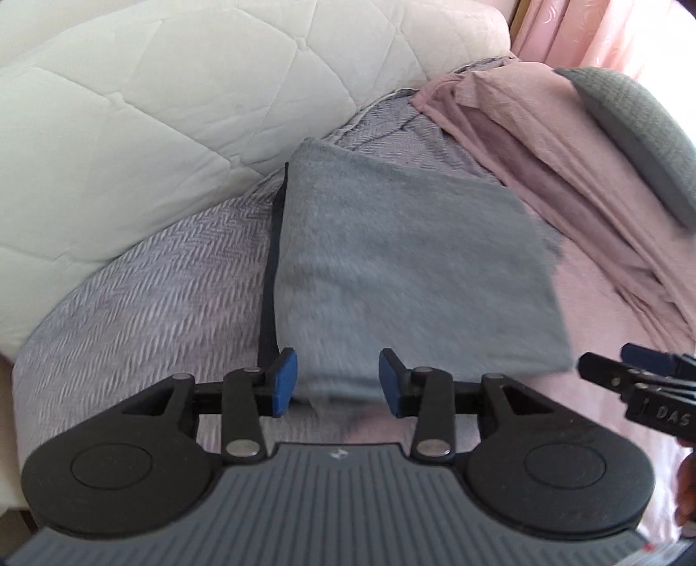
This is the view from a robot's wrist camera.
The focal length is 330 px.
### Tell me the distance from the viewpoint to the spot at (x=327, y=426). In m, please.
From the viewpoint of this photo, the spot at (x=327, y=426) is 0.261 m away.

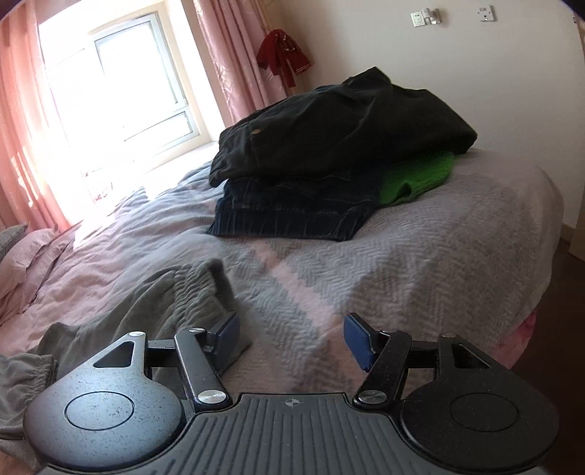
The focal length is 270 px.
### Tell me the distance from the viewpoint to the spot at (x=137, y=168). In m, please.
From the viewpoint of this photo, the spot at (x=137, y=168) is 2.315 m away.

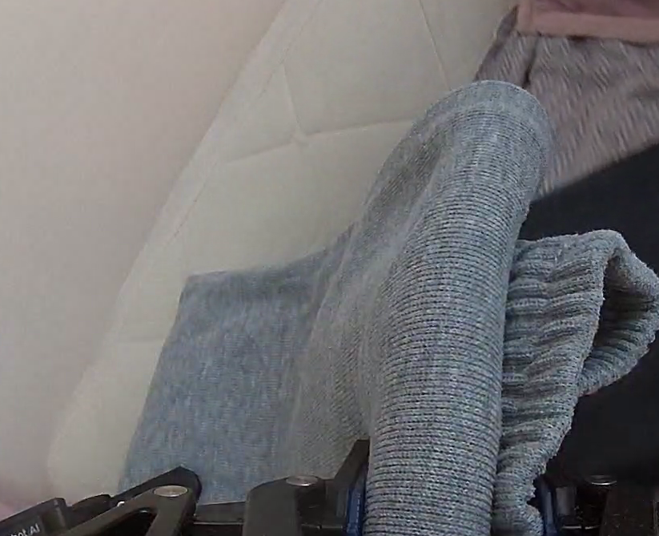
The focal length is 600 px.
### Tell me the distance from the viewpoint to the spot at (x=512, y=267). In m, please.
From the viewpoint of this photo, the spot at (x=512, y=267) is 0.117 m away.

